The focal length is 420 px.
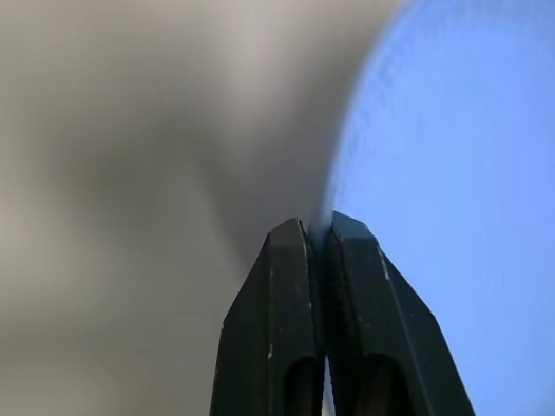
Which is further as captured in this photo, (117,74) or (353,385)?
(117,74)

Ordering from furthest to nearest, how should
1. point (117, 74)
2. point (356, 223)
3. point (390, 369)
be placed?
point (117, 74)
point (356, 223)
point (390, 369)

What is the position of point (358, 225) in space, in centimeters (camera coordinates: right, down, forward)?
(1.7, 0.4, 8.6)

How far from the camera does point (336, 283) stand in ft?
0.244

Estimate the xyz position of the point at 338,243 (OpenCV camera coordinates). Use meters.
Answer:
(0.011, 0.007, 0.078)

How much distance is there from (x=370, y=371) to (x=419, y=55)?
0.326ft

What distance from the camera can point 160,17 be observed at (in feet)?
0.455

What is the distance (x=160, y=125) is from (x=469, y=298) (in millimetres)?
114

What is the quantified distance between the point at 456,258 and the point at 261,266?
3.36 inches

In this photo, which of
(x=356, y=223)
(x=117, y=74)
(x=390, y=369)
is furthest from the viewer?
(x=117, y=74)

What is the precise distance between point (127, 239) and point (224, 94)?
6.4 centimetres

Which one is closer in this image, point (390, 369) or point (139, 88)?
point (390, 369)

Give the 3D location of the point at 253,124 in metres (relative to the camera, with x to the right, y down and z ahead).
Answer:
(-0.009, -0.031, 0.155)

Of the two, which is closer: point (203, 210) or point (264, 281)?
point (264, 281)

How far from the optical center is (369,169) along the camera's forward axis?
0.119 meters

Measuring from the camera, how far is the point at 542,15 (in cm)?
14.9

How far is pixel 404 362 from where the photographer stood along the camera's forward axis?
6.1 cm

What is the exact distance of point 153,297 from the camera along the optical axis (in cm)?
11.5

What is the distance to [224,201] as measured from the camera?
0.457 ft

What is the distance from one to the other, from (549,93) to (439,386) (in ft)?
0.475

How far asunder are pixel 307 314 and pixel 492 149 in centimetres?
11.1

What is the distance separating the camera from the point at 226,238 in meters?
0.136

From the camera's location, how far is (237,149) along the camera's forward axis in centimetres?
14.8
